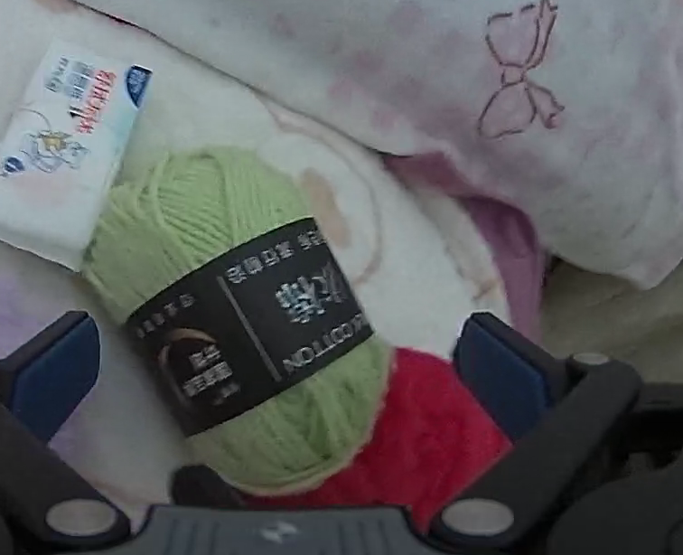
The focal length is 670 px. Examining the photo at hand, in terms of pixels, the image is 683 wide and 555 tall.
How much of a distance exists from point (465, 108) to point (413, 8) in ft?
0.198

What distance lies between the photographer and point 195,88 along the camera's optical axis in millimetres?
281

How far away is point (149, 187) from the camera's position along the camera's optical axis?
20.1 cm

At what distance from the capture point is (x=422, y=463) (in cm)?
29.3

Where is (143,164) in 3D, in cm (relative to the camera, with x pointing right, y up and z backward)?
(-7.8, 4.4, -25.7)

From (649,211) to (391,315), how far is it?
0.204m

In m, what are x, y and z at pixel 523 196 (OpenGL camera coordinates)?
(0.103, 0.043, -0.372)

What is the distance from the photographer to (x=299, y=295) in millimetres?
198

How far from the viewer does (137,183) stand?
0.671ft

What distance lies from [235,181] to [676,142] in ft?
0.985

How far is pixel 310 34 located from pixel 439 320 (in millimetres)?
149

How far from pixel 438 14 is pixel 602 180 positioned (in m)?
0.153

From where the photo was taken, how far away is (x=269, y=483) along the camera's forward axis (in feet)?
0.663

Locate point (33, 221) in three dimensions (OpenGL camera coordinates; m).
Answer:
(-0.100, 0.016, -0.205)

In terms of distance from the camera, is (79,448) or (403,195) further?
(403,195)

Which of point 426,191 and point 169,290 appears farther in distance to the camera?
point 426,191

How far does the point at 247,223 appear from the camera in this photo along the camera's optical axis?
198mm

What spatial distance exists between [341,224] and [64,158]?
5.32 inches

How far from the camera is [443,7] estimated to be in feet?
0.943

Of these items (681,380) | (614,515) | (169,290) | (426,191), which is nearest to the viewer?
(614,515)

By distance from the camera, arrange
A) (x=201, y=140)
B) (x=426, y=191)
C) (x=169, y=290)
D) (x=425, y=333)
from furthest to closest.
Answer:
(x=426, y=191) → (x=425, y=333) → (x=201, y=140) → (x=169, y=290)

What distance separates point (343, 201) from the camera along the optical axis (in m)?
0.316
